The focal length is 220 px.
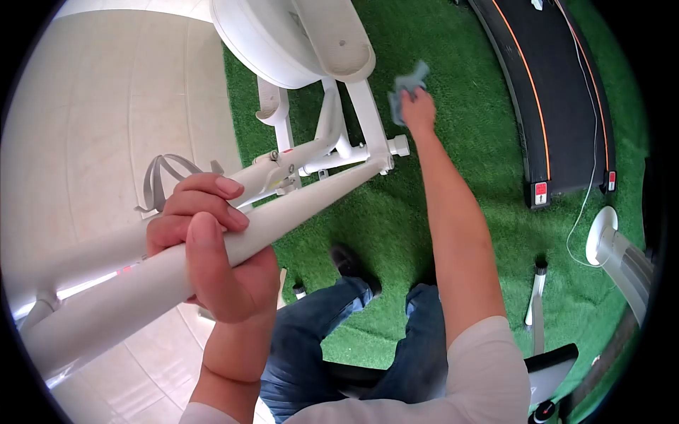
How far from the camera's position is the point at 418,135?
1.276 ft

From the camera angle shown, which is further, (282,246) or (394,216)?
(282,246)

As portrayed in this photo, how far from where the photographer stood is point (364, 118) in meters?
0.491

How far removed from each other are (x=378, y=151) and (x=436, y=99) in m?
0.331

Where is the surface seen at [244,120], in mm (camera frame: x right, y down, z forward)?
(-426, -441, 976)

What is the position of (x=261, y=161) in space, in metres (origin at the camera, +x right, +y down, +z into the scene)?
(-0.122, -0.085, 0.380)

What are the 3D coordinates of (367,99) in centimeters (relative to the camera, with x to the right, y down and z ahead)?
(9.0, -25.5, 46.5)

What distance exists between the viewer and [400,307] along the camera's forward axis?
841 millimetres

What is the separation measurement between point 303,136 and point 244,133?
355 millimetres

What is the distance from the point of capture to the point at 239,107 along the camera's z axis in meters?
0.969

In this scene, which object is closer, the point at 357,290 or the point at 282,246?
the point at 357,290

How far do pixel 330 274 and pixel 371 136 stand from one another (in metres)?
0.668

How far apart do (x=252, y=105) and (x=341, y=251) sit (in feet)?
2.598

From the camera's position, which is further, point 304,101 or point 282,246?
point 282,246

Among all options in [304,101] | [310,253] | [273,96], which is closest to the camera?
[273,96]

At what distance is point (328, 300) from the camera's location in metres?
0.618

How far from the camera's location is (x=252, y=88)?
2.974ft

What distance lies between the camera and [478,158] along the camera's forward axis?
57.2 cm

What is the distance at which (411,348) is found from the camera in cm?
33.3

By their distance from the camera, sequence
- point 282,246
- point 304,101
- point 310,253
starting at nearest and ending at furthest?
point 304,101, point 310,253, point 282,246

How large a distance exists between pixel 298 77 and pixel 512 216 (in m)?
0.798

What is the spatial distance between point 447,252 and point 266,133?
2.925 feet

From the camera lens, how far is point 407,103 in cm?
41.3
